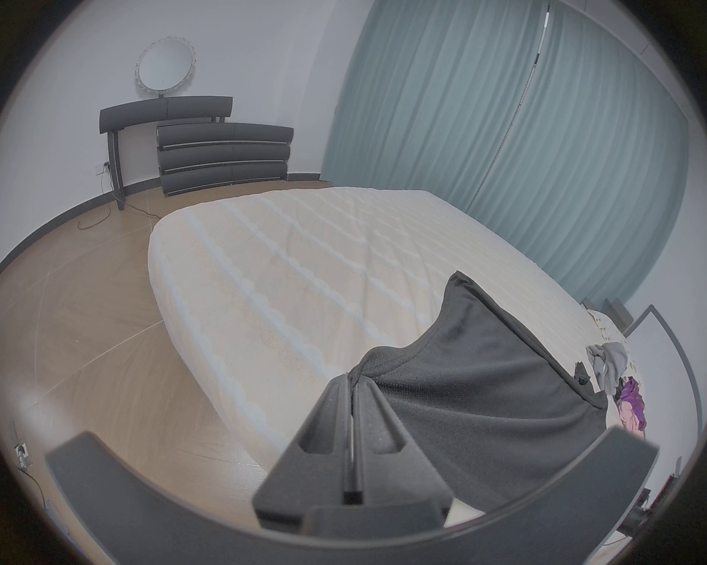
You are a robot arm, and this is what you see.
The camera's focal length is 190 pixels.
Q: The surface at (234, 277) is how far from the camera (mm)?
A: 215 mm
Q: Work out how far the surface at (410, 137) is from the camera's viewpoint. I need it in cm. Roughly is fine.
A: 137 cm
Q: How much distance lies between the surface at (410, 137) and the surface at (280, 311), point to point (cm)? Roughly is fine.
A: 183 cm
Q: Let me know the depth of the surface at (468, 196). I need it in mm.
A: 1308 mm
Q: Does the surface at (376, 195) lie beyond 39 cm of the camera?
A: Yes
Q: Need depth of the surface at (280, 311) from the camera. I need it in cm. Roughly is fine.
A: 20 cm
